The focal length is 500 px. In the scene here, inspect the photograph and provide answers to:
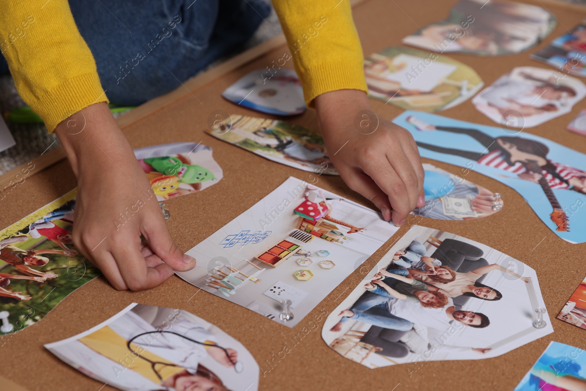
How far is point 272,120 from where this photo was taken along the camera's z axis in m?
0.83

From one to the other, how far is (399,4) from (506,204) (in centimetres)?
72

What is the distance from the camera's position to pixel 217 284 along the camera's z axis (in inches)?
21.3

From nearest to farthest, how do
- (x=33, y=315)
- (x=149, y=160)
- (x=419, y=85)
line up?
(x=33, y=315), (x=149, y=160), (x=419, y=85)

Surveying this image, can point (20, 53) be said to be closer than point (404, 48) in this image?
Yes

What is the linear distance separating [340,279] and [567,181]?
15.2 inches

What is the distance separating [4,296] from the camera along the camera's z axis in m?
0.53

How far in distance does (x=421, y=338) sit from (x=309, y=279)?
131 mm

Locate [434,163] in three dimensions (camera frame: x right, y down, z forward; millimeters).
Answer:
(210, -47, 736)

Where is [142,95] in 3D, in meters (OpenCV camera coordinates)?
(-0.27, -0.18, 0.90)

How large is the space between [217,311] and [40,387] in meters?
0.17

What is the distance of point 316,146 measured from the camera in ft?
2.50

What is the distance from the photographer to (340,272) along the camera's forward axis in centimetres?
55

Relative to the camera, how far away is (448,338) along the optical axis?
49 centimetres

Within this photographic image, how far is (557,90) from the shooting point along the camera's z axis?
898 mm

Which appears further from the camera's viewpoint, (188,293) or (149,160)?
(149,160)

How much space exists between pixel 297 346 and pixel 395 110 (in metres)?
0.50

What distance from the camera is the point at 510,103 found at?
0.86 m

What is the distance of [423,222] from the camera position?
63 cm

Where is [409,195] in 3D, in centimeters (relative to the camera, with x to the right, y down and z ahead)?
(14, 0, 59)

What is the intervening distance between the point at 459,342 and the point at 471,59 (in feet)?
2.24

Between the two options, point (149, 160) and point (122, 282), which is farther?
point (149, 160)

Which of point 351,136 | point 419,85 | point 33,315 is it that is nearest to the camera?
point 33,315
